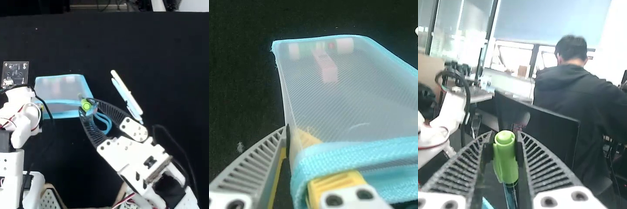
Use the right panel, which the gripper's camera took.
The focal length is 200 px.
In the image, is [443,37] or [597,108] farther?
[443,37]

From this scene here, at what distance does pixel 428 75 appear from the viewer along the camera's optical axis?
2116 mm

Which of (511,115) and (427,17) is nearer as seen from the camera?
(511,115)

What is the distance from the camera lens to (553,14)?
2431 mm

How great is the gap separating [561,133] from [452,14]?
288.9cm

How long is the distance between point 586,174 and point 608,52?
1525 mm

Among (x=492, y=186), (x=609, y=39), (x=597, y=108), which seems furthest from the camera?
(x=609, y=39)

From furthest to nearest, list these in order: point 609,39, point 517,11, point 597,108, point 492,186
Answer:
point 517,11
point 609,39
point 597,108
point 492,186

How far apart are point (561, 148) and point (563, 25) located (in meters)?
1.979

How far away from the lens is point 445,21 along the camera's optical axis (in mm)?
2893

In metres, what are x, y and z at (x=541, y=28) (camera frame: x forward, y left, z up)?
(2.523, -0.247, 0.971)

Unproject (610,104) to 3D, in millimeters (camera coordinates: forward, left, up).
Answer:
(781, -343, 1)

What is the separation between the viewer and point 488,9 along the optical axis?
303.4cm

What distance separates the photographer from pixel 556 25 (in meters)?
2.400

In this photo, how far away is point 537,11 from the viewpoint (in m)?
2.572

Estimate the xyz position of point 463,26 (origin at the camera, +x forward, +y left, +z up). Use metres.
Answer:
(3.004, 0.914, 1.202)

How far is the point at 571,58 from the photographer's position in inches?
38.85

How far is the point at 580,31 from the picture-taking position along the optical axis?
7.300 feet

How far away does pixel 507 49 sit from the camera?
2816mm

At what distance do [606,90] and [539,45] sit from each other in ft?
6.177

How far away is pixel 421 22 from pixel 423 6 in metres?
0.234

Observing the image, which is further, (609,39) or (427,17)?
(427,17)

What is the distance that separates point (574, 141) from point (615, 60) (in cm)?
152.5
